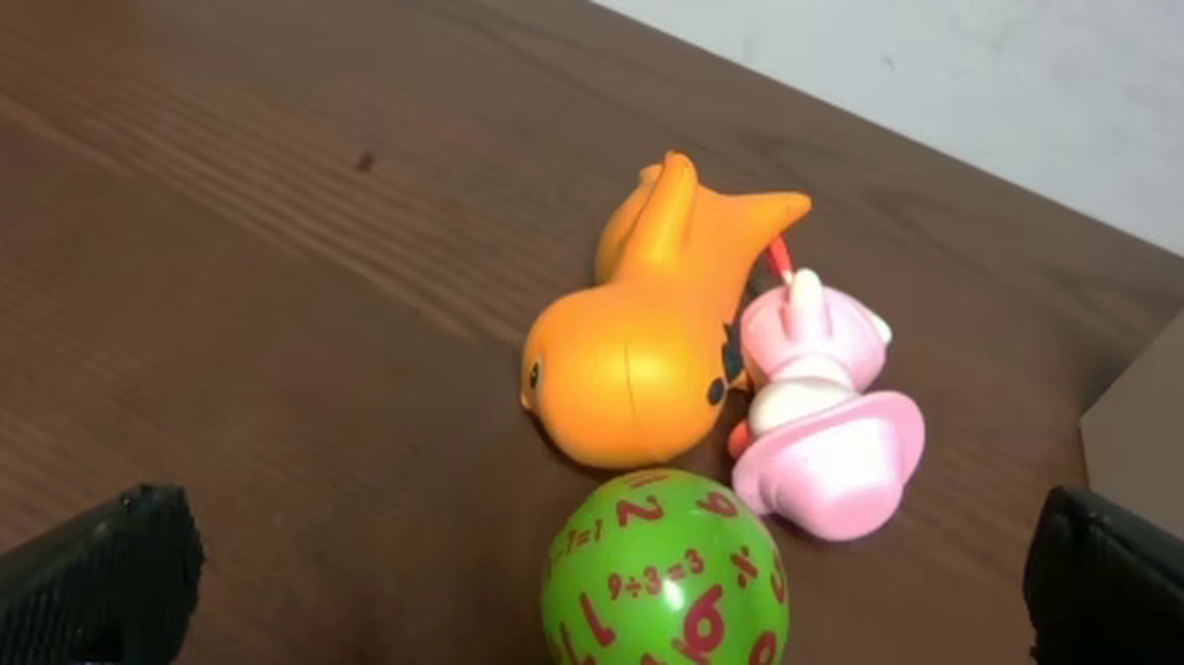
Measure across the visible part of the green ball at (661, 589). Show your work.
Physical size ≈ 6.2 cm
Endpoints: (544, 589), (785, 589)
Size in pixels = 785 − 544 = 241 px
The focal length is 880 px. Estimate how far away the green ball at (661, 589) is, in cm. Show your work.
Depth = focal length × physical size / size in pixels = 880 × 6.2 / 241 = 22.6 cm
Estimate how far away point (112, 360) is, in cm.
28.6
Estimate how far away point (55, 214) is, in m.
0.327
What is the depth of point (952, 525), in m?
0.337
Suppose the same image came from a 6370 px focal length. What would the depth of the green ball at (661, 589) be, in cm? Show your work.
Depth = focal length × physical size / size in pixels = 6370 × 6.2 / 241 = 163.9 cm
